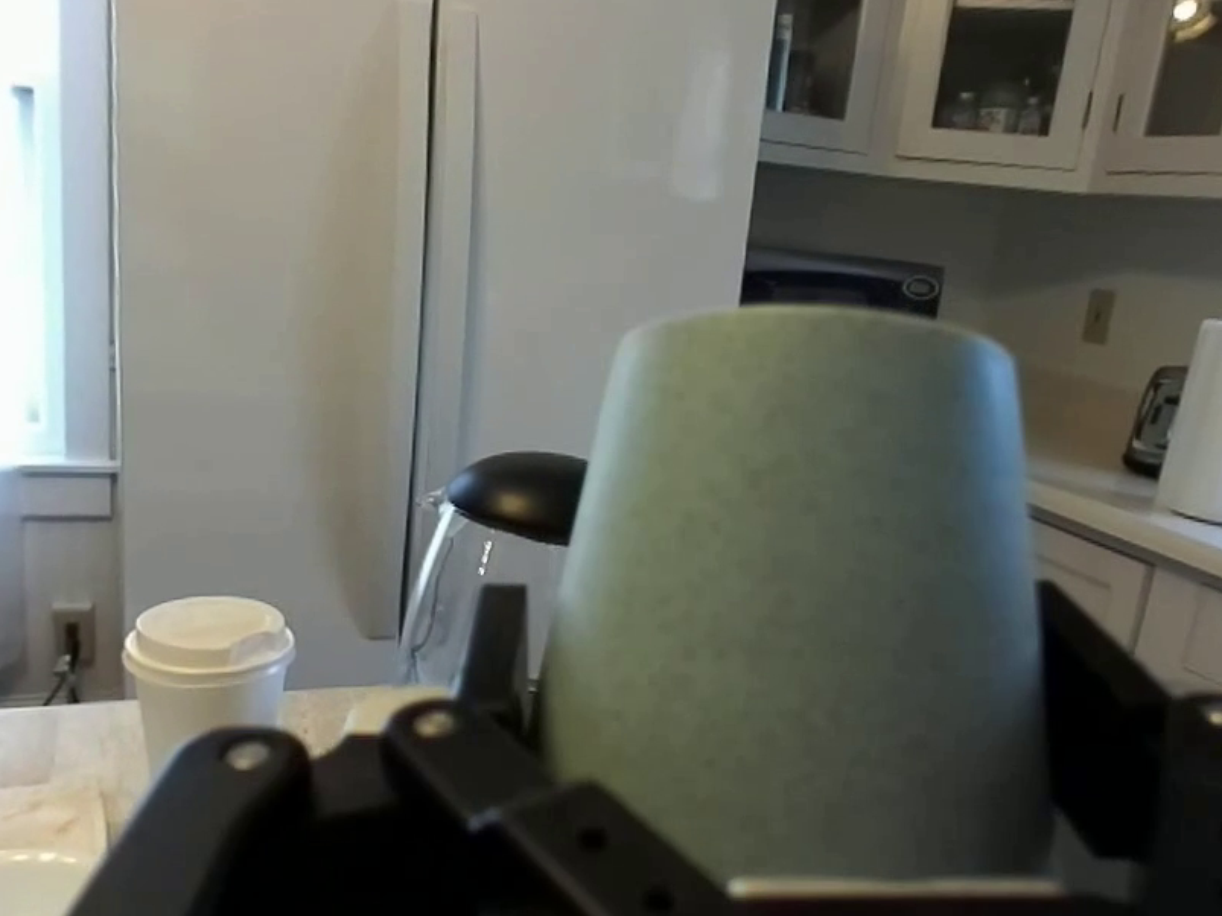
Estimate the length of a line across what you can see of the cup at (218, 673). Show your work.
Real size ≈ 8.0 cm
Edge pixels: (136, 695), (292, 655)
Size in pixels = √((292 - 136)² + (695 - 655)²) = 161 px
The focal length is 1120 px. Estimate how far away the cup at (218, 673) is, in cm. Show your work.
Depth = focal length · real size / size in pixels = 1120 · 8.0 / 161 = 55.7 cm
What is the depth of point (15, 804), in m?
0.608
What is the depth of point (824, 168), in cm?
204.1
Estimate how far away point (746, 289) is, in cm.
193.9
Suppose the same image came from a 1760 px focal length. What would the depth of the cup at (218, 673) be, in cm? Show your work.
Depth = focal length · real size / size in pixels = 1760 · 8.0 / 161 = 87.5 cm
